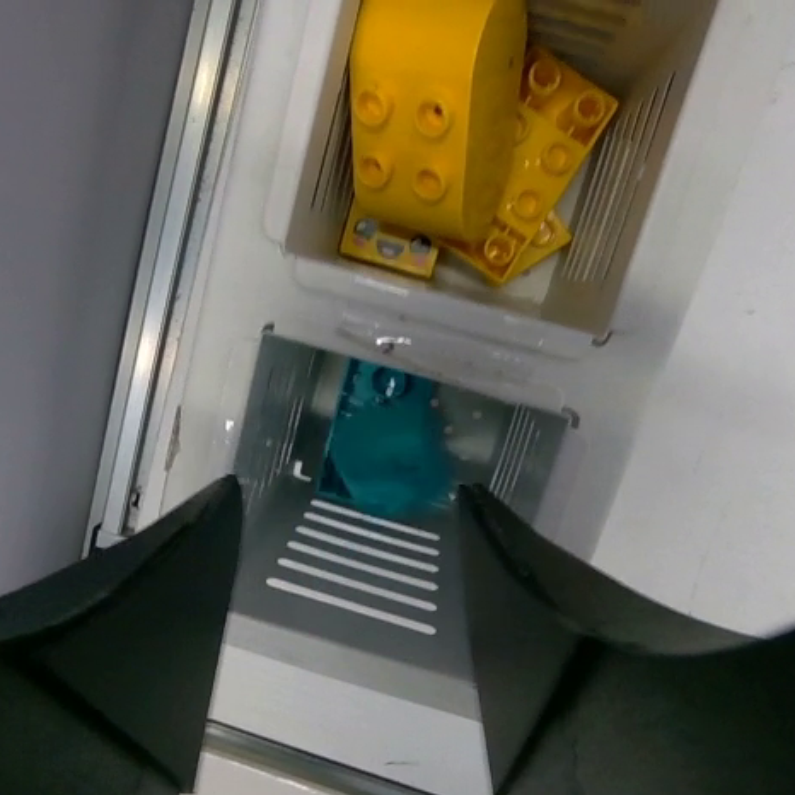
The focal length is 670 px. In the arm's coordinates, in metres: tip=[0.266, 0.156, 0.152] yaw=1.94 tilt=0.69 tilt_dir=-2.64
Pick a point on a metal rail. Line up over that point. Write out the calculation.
Metal rail: pixel (164, 290)
Where the gripper would land: (390, 410)
Error right in the picture: about -0.116 m
Error up in the picture: about 0.041 m
Picture right, in the arm's axes = (cos(yaw), sin(yaw)) = (cos(1.94), sin(1.94)) = (-0.361, 0.933)
Picture up, in the arm's axes = (-sin(yaw), cos(yaw)) = (-0.933, -0.361)
Move = error right * picture right + error up * picture up = -0.116 * (-0.361, 0.933) + 0.041 * (-0.933, -0.361) = (0.004, -0.123) m
New position = tip + move = (0.266, 0.156) + (0.004, -0.123) = (0.270, 0.033) m
Distance to move = sqrt(0.004^2 + (-0.123)^2) = 0.123 m
Lined up before moving (within 0.02 m)? 0.123 >= 0.02, so no
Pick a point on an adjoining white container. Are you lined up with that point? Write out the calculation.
Adjoining white container: pixel (318, 205)
Where the gripper would land: (390, 410)
Error right in the picture: about -0.013 m
Error up in the picture: about 0.065 m
Picture right, in the arm's axes = (cos(yaw), sin(yaw)) = (cos(1.94), sin(1.94)) = (-0.361, 0.933)
Picture up, in the arm's axes = (-sin(yaw), cos(yaw)) = (-0.933, -0.361)
Move = error right * picture right + error up * picture up = -0.013 * (-0.361, 0.933) + 0.065 * (-0.933, -0.361) = (-0.056, -0.036) m
New position = tip + move = (0.266, 0.156) + (-0.056, -0.036) = (0.210, 0.120) m
Distance to move = sqrt((-0.056)^2 + (-0.036)^2) = 0.067 m
Lined up (within 0.02 m)? 0.067 >= 0.02, so no
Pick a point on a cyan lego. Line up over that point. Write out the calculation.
Cyan lego: pixel (386, 458)
Where the gripper would land: (390, 410)
Error right in the picture: about -0.001 m
Error up in the picture: about -0.018 m
Picture right, in the arm's axes = (cos(yaw), sin(yaw)) = (cos(1.94), sin(1.94)) = (-0.361, 0.933)
Picture up, in the arm's axes = (-sin(yaw), cos(yaw)) = (-0.933, -0.361)
Move = error right * picture right + error up * picture up = -0.001 * (-0.361, 0.933) + (-0.018) * (-0.933, -0.361) = (0.017, 0.006) m
New position = tip + move = (0.266, 0.156) + (0.017, 0.006) = (0.283, 0.162) m
Distance to move = sqrt(0.017^2 + 0.006^2) = 0.018 m
Lined up before moving (within 0.02 m)? 0.018 < 0.02, so yes
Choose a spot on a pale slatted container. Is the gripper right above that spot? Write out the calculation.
Pale slatted container: pixel (345, 589)
Where the gripper would land: (390, 410)
Error right in the picture: about -0.007 m
Error up in the picture: about -0.043 m
Picture right, in the arm's axes = (cos(yaw), sin(yaw)) = (cos(1.94), sin(1.94)) = (-0.361, 0.933)
Picture up, in the arm's axes = (-sin(yaw), cos(yaw)) = (-0.933, -0.361)
Move = error right * picture right + error up * picture up = -0.007 * (-0.361, 0.933) + (-0.043) * (-0.933, -0.361) = (0.043, 0.009) m
New position = tip + move = (0.266, 0.156) + (0.043, 0.009) = (0.309, 0.165) m
Distance to move = sqrt(0.043^2 + 0.009^2) = 0.044 m
Lined up (within 0.02 m)? 0.044 >= 0.02, so no
